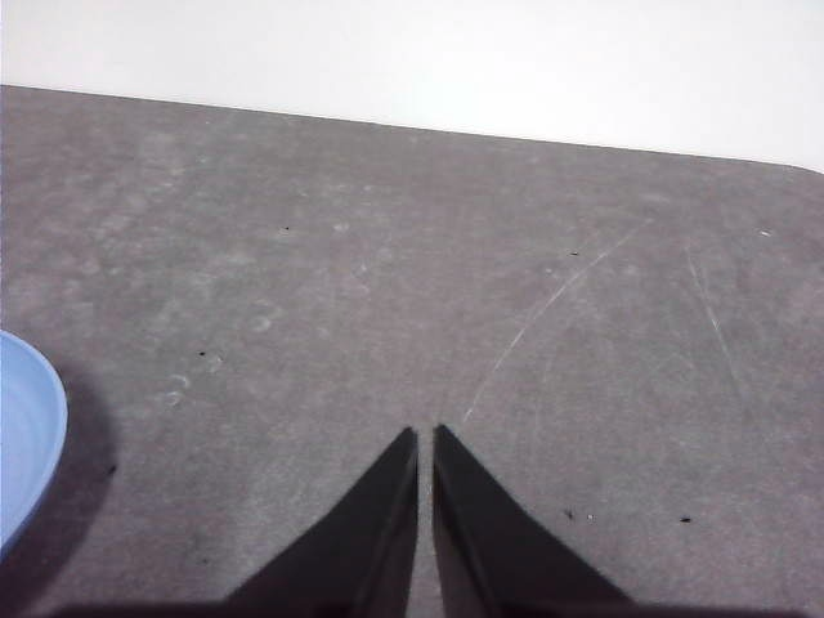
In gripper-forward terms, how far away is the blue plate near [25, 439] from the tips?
109 millimeters

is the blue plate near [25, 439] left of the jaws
Yes

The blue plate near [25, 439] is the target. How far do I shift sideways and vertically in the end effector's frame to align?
Left by 171 millimeters / down by 72 millimeters

